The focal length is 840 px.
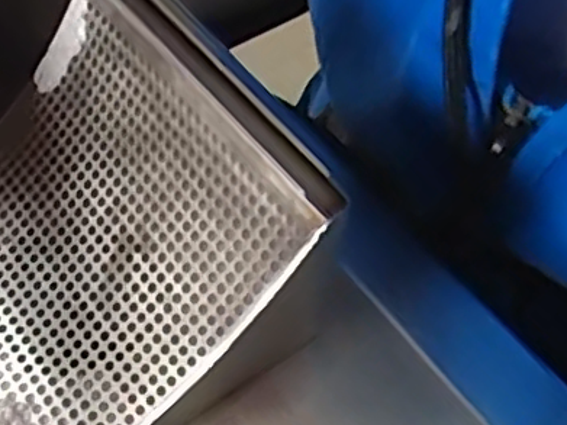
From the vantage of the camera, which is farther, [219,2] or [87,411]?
[219,2]

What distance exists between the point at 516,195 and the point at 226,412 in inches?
4.47

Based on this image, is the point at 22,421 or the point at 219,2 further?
the point at 219,2

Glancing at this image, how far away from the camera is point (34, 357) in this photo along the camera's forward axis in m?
0.20

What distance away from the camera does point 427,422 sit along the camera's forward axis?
214 mm

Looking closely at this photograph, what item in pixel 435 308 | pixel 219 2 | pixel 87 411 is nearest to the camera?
pixel 87 411

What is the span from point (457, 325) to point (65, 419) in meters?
0.14

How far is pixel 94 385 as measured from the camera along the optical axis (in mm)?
200

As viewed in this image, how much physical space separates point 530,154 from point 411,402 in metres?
0.08

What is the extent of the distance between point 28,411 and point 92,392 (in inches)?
0.66

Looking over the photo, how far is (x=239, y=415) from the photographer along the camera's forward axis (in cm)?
21.1

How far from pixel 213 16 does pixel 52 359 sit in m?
0.41

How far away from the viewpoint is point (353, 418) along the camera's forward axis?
0.21 metres

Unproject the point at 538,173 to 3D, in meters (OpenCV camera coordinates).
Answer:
(0.073, -0.011, 0.252)

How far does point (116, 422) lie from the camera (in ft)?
0.64

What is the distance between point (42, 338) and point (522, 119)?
14.0 cm

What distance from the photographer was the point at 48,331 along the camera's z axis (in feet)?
0.68

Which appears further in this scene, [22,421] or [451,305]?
[451,305]

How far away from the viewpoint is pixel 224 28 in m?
0.57

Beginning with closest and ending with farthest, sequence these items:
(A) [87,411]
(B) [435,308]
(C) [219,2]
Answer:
1. (A) [87,411]
2. (B) [435,308]
3. (C) [219,2]

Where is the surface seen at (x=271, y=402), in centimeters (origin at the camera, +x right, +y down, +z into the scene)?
(-0.3, 4.8, 21.3)

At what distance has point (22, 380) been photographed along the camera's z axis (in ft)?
0.66

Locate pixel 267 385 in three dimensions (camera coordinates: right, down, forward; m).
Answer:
(-0.004, 0.044, 0.215)
